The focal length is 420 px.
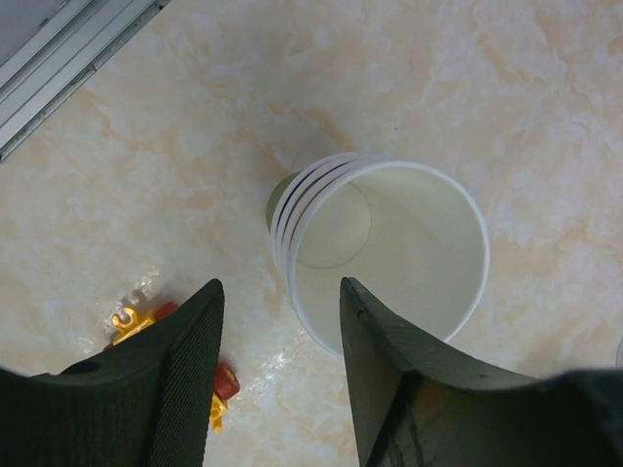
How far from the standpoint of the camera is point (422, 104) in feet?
1.118

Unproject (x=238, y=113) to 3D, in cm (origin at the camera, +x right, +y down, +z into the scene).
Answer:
(-5.4, -8.9, 30.7)

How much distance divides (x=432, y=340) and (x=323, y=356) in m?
0.278

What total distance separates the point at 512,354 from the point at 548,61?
0.260m

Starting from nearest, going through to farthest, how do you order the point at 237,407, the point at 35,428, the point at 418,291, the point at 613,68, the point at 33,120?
the point at 35,428, the point at 418,291, the point at 33,120, the point at 237,407, the point at 613,68

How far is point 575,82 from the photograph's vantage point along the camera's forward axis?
0.371m

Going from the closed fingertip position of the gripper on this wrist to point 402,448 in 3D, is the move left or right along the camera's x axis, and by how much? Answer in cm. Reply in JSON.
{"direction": "right", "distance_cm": 2.6}

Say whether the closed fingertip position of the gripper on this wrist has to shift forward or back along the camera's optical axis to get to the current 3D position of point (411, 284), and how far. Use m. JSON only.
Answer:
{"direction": "forward", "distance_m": 0.078}

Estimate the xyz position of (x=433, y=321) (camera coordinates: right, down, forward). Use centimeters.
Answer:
(5.6, 4.1, 19.9)

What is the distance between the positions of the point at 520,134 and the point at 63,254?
377 mm

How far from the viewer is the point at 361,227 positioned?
0.301 m

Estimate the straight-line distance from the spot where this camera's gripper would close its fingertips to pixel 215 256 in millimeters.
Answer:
183

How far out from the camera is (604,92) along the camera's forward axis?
38.0 cm

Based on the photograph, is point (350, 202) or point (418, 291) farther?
point (350, 202)

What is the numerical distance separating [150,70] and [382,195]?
0.599ft

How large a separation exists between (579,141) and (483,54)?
0.396ft

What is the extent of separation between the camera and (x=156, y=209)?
0.997ft

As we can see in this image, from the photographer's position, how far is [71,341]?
30.4 cm

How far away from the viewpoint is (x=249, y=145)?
1.026 ft

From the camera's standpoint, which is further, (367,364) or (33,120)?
(33,120)

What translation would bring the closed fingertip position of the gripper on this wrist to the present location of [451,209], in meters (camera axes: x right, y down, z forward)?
(0.073, -0.030, 0.043)

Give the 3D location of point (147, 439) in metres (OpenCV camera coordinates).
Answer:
(-0.025, 0.032, 0.063)

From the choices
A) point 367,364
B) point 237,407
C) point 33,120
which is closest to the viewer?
point 367,364

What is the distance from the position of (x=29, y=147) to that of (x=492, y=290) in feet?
1.274

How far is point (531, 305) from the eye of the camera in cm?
40.0

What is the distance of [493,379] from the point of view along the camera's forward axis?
0.065 metres

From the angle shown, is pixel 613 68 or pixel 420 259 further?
pixel 613 68
